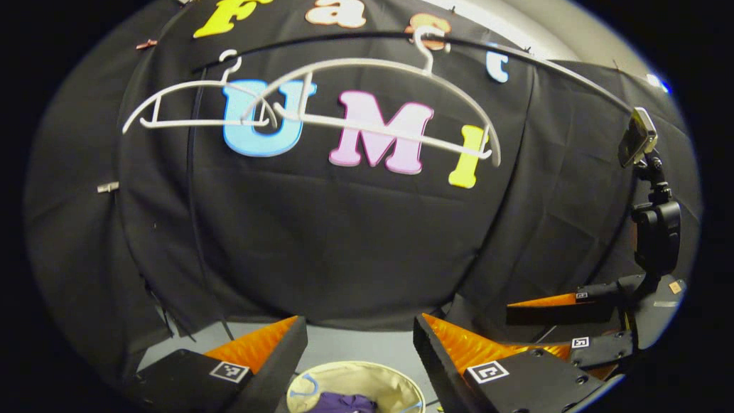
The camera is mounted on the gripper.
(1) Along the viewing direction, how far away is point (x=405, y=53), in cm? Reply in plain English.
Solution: From where the picture was taken, point (x=405, y=53) is about 65.8 centimeters away.
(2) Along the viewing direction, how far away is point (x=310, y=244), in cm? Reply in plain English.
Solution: From where the picture was taken, point (x=310, y=244) is about 82.2 centimeters away.
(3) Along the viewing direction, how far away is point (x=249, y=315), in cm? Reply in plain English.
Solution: From where the picture was taken, point (x=249, y=315) is about 110.9 centimeters away.
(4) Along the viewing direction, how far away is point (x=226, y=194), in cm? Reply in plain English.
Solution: From where the picture was taken, point (x=226, y=194) is about 68.6 centimeters away.
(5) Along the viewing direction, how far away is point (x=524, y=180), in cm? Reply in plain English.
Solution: From where the picture was taken, point (x=524, y=180) is about 89.1 centimeters away.
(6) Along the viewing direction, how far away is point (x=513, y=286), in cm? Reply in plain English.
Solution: From where the picture was taken, point (x=513, y=286) is about 84.7 centimeters away.
